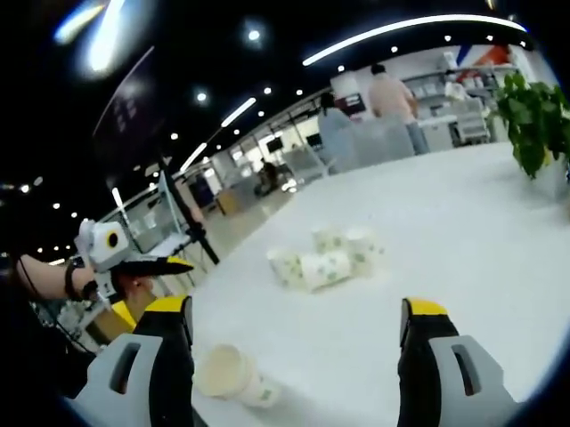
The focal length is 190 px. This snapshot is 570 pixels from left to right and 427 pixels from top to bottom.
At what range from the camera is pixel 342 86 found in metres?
4.146

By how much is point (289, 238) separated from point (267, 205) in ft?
13.534

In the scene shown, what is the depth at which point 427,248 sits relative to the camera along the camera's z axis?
0.957ft

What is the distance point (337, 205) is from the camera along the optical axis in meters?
0.680

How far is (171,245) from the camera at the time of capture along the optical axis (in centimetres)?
57.2

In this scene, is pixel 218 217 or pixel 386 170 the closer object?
pixel 386 170

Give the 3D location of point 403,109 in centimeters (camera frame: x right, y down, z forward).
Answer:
(129.4, -128.4, 173.1)

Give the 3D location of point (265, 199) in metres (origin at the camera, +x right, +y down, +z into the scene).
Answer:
(-0.811, -0.478, 5.232)

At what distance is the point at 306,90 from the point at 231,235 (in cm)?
445.1

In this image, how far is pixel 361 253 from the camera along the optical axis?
0.302 m

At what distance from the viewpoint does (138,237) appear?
4165 mm

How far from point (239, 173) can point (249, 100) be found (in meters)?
2.202

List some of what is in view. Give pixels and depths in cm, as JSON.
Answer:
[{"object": "lone cup", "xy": [233, 374], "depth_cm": 13.3}]

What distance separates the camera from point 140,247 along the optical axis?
13.635 feet

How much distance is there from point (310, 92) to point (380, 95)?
3718mm

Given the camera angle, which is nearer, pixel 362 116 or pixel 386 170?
pixel 386 170

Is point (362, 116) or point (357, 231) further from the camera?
point (362, 116)

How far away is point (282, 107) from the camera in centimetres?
504.2
